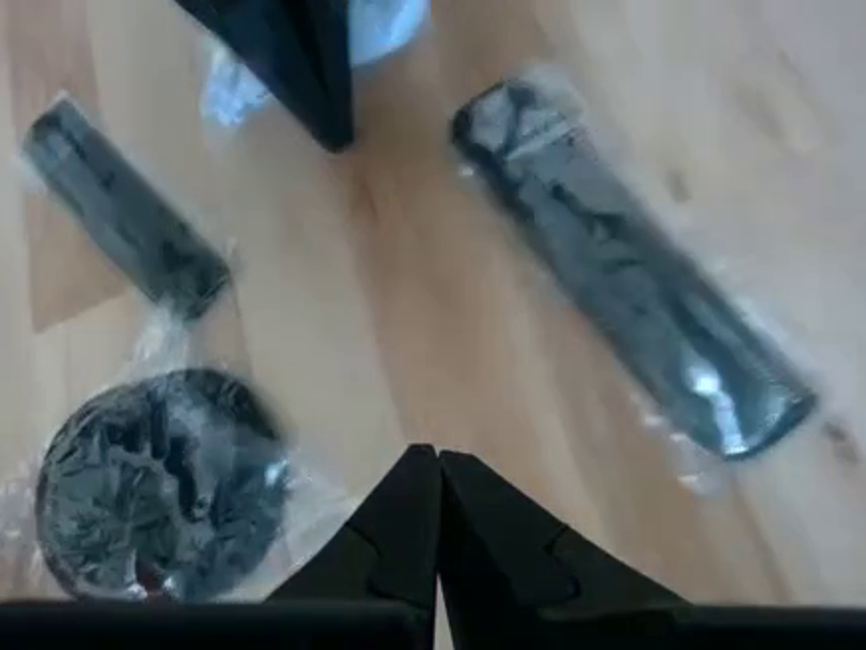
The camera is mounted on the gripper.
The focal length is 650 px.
### Which way, left or right, should the disc be pushed, as seen from the camera, to bring it to the middle of the picture?
right

### Suppose a grasp at the current spot misses the disc. Seen from the camera, which side of the disc did the empty grasp land on, left or right?
right

